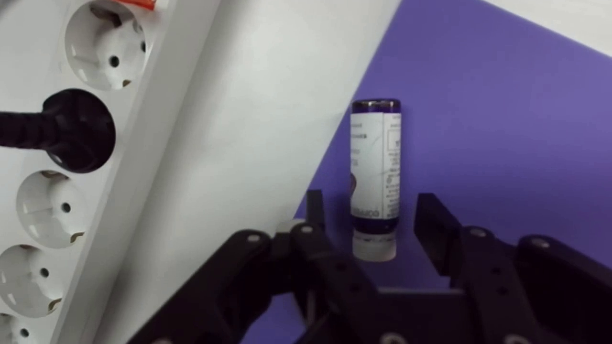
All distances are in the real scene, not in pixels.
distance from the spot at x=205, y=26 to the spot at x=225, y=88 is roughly 3.2 centimeters
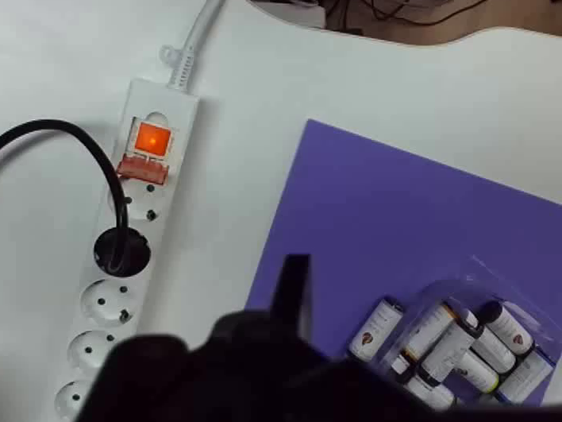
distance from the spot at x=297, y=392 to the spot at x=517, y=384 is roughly 50.0 centimeters
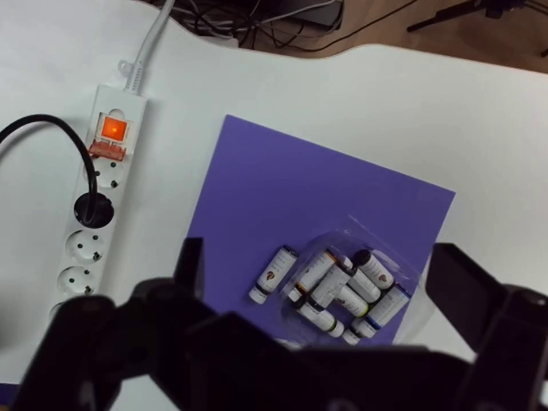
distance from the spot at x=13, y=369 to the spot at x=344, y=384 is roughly 54.5 centimeters
